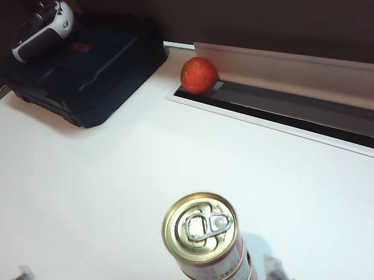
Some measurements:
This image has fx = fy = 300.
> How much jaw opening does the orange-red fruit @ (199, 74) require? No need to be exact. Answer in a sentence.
To grasp the orange-red fruit @ (199, 74), the gripper must open about 0.07 metres.
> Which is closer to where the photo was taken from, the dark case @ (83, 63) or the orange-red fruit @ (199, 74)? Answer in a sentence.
Between the dark case @ (83, 63) and the orange-red fruit @ (199, 74), the one closer to the camera is the orange-red fruit.
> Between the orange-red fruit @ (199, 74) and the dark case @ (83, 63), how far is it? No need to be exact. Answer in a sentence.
Going straight from the dark case @ (83, 63) to the orange-red fruit @ (199, 74) covers 0.26 metres.
